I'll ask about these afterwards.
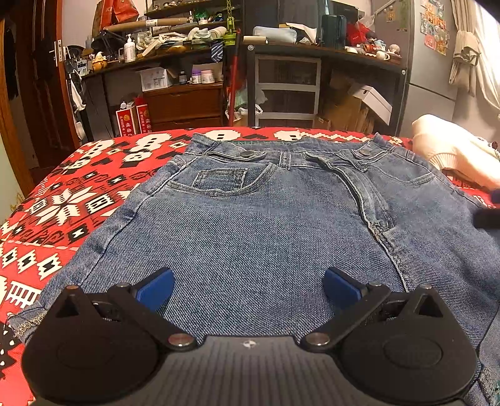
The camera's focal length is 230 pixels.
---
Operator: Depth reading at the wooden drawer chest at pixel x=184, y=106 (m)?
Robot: Roughly 1.272 m
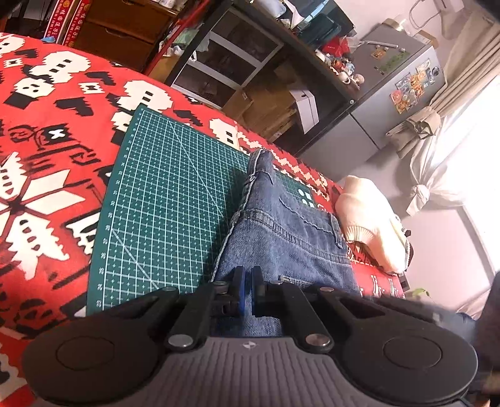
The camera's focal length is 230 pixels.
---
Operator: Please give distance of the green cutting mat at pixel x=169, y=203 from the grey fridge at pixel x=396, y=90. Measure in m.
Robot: Roughly 1.581 m
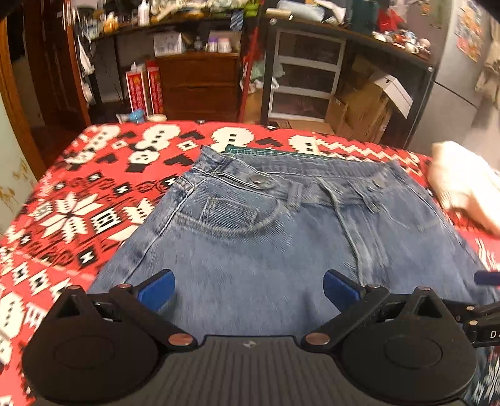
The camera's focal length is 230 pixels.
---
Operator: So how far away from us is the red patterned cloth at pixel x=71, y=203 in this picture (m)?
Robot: Roughly 0.252 m
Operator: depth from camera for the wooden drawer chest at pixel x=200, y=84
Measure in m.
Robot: Roughly 1.190 m
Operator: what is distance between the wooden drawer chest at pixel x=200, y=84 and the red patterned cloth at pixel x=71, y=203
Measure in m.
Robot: Roughly 1.209 m
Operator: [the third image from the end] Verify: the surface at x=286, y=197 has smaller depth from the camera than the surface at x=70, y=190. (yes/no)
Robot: Yes
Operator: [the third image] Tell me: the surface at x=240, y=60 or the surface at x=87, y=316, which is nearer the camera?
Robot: The surface at x=87, y=316
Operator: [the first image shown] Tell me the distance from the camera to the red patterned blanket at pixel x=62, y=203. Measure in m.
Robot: Roughly 0.240 m
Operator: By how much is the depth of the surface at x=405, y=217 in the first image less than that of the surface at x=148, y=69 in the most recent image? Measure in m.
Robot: 0.986 m
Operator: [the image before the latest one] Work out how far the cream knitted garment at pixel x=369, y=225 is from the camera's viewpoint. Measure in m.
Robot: Roughly 0.386 m
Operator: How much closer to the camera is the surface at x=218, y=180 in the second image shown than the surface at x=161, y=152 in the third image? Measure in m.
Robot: 0.093 m
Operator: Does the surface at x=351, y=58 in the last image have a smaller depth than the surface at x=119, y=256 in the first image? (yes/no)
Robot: No
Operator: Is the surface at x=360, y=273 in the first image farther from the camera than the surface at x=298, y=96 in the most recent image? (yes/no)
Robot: No
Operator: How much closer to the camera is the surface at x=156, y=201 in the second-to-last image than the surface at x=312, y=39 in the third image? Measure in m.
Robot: 0.927 m
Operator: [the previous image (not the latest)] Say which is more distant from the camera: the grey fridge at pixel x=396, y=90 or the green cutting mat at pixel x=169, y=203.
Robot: The grey fridge
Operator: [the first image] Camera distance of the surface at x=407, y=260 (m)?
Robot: Roughly 0.153 m
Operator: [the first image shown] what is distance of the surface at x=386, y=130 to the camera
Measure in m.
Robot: Roughly 1.274 m
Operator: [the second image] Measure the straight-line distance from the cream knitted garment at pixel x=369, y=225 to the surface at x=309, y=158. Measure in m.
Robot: Roughly 1.253 m
